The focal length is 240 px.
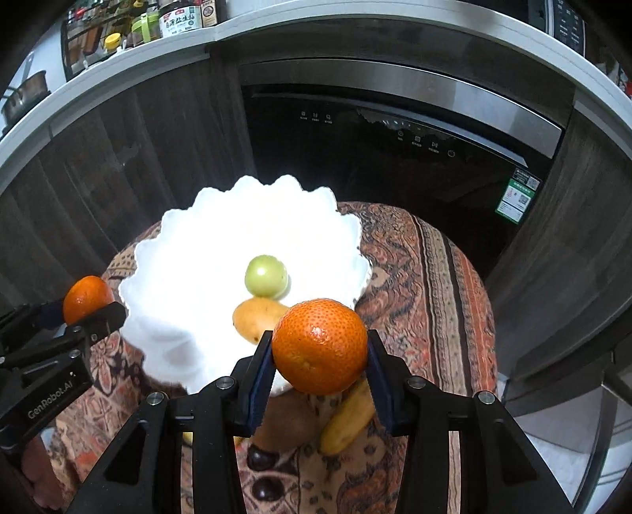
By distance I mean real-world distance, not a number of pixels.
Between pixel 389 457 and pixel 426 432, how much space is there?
17.7 centimetres

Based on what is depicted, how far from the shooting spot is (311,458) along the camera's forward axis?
0.568ft

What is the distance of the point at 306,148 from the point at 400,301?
1.171 ft

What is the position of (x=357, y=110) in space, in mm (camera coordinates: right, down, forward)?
(62, -261, 328)

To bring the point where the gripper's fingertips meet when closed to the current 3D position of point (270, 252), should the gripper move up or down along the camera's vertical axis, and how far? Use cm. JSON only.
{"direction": "up", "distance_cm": 6.2}

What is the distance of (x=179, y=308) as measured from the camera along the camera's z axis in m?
0.263

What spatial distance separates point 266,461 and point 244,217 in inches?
11.66

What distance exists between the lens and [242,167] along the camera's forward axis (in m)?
0.589

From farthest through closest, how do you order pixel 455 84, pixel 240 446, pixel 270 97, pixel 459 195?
pixel 270 97
pixel 459 195
pixel 455 84
pixel 240 446

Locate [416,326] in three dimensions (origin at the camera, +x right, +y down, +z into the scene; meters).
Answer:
(0.107, 0.060, 0.249)

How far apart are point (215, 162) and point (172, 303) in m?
0.403

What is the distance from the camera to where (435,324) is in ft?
0.820

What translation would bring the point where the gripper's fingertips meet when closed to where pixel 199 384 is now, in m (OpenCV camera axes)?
(-0.106, 0.062, 0.049)

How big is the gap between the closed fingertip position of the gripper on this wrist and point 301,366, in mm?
37

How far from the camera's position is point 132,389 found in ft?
0.665

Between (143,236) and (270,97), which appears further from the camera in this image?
(270,97)

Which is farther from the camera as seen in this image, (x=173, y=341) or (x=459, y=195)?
(x=459, y=195)

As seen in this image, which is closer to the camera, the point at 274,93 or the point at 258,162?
the point at 274,93

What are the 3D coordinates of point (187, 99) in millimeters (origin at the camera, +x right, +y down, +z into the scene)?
(-276, -363, 359)

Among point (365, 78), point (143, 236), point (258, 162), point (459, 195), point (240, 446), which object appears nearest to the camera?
point (240, 446)

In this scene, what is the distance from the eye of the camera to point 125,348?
232 millimetres

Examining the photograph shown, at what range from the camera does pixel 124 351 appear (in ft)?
0.756

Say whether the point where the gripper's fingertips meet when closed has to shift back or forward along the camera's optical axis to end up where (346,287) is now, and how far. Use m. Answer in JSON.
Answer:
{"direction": "forward", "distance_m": 0.106}

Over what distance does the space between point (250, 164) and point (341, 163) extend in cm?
28.2

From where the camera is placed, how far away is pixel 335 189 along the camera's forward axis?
490mm

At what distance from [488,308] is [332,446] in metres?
0.245

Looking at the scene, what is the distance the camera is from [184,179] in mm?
468
